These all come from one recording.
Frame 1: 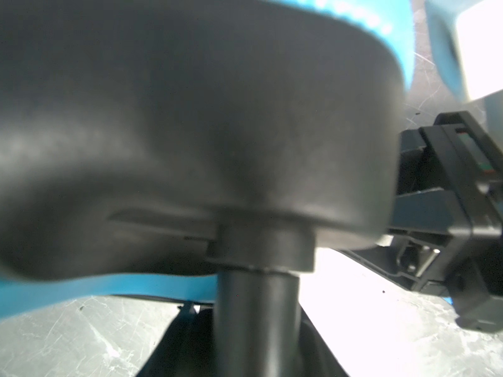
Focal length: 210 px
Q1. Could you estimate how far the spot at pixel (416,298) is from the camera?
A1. 258 mm

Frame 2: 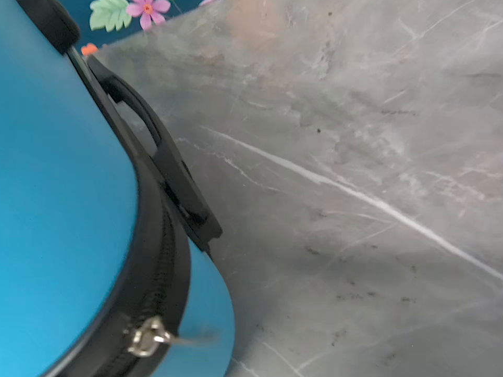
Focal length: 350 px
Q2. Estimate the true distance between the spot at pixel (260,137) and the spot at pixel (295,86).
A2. 46 mm

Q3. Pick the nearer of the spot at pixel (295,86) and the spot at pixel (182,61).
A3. the spot at pixel (295,86)

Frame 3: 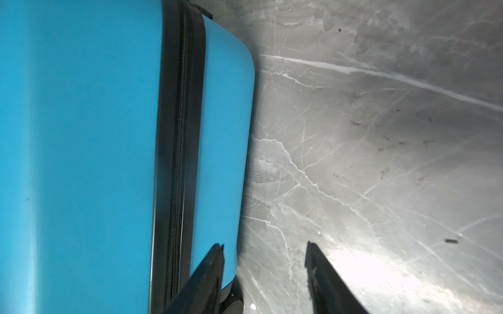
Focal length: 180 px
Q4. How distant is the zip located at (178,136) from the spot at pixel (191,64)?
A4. 56 mm

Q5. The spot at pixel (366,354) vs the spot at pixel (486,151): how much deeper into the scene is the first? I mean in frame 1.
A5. 130 mm

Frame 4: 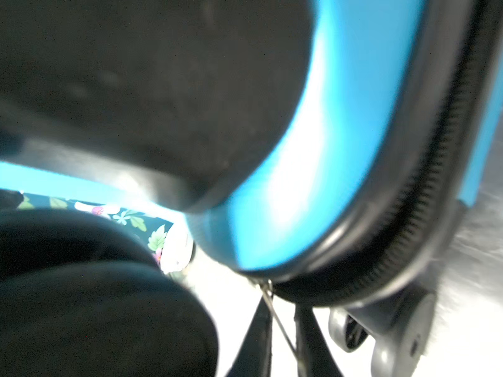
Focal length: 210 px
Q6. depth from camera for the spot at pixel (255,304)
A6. 285 mm

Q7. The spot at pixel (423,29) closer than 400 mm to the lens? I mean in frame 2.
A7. yes

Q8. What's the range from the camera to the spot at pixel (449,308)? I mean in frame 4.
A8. 118 mm

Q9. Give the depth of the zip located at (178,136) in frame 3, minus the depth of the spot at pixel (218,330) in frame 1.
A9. 98 mm

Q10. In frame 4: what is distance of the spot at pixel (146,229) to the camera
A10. 692 mm

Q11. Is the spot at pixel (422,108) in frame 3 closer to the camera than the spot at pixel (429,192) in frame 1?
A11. no

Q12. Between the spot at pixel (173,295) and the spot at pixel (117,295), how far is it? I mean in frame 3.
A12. 48 mm

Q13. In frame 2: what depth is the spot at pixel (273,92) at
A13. 291 mm

